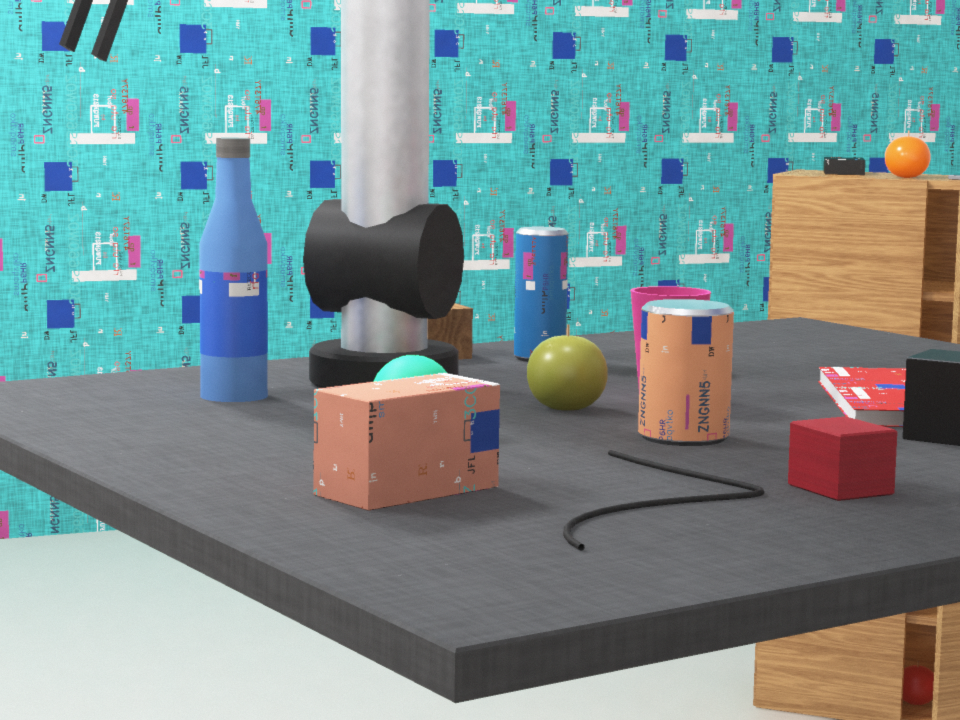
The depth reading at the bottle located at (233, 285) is 5.6 ft.
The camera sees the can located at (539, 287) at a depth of 6.5 ft.
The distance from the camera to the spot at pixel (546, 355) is 5.5 ft.
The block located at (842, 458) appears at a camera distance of 4.5 ft.
